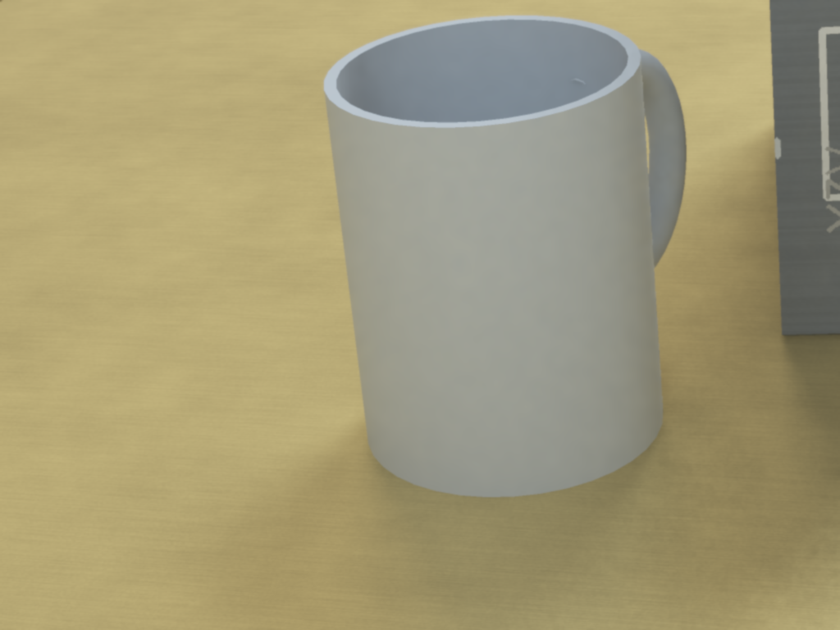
<question>Distance of the mug at (x=506, y=247) relative to point (x=576, y=251)?</question>
<answer>1.7 cm</answer>
<question>I want to know how far the mug at (x=506, y=247) is from the camera.
1: 25.6 cm
2: 54.6 cm</question>
<answer>2</answer>
<question>What is the depth value of point (x=576, y=251)?
1: 90.0 cm
2: 55.1 cm</question>
<answer>2</answer>
<question>Tell me how far into the scene point (x=34, y=245) sits, measured from the camera.
1: 31.9 cm
2: 74.6 cm
3: 114.0 cm
4: 48.8 cm</question>
<answer>2</answer>
<question>Relative to the camera, is point (x=47, y=97) farther off than point (x=480, y=449)?
1: Yes
2: No</question>
<answer>1</answer>
<question>Depth estimate for point (x=655, y=230), please.
1: 63.1 cm
2: 161.7 cm
3: 39.4 cm
4: 101.0 cm</question>
<answer>1</answer>
<question>Give the depth of point (x=335, y=128) relative to the camera.
1: 104.3 cm
2: 194.4 cm
3: 55.9 cm</question>
<answer>3</answer>
<question>Is point (x=104, y=560) in excess of 20 cm from the lens?
1: Yes
2: No</question>
<answer>1</answer>
